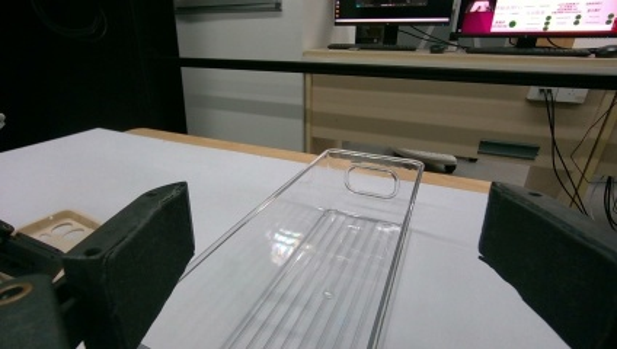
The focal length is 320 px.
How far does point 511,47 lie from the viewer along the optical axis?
1455 mm

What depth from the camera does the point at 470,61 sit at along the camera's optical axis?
1.195 meters

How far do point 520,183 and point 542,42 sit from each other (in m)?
0.776

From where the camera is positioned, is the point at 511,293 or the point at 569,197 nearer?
the point at 511,293

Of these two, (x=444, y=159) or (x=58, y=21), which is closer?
(x=58, y=21)

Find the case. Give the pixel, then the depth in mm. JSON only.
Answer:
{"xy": [61, 224], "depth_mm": 326}

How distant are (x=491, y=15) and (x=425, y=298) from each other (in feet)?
5.368

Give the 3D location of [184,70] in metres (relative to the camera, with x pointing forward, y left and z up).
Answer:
(1.757, 0.690, 0.578)

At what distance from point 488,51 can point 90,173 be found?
1.521 metres

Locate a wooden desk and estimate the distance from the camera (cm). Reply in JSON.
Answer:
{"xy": [450, 93], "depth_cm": 130.2}

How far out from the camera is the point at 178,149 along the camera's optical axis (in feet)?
1.813

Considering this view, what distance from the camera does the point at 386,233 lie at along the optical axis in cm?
31.4

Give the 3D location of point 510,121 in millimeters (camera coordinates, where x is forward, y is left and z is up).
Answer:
(1252, -806, 210)

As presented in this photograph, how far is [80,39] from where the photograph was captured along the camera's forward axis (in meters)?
1.306

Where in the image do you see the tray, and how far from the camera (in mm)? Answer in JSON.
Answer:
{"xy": [328, 246], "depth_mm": 294}

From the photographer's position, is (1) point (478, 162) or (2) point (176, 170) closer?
(2) point (176, 170)

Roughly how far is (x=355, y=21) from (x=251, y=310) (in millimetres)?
1742

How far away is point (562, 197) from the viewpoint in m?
1.293

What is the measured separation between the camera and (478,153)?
135.0 cm

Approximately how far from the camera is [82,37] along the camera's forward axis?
130.5cm
